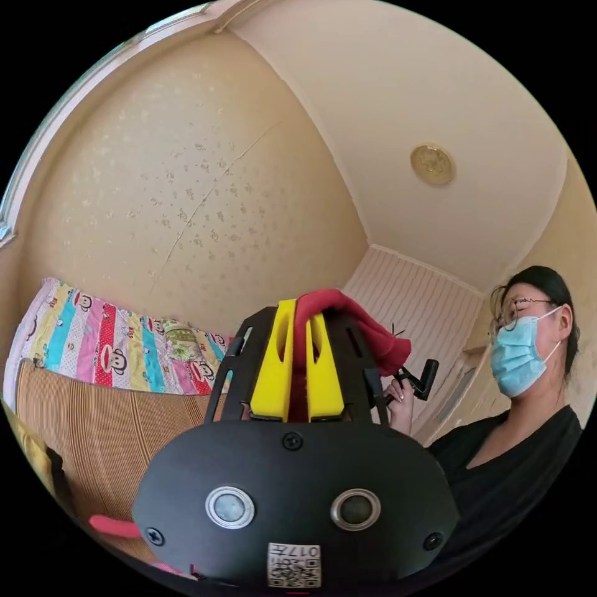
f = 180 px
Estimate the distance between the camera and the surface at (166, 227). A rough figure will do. 109 cm
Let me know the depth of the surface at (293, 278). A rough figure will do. 208 cm
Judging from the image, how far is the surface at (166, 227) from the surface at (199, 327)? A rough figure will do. 102 cm
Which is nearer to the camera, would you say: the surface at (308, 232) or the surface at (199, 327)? the surface at (199, 327)
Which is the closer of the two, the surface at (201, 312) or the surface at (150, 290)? the surface at (150, 290)
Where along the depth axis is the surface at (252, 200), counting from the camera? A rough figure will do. 142 cm
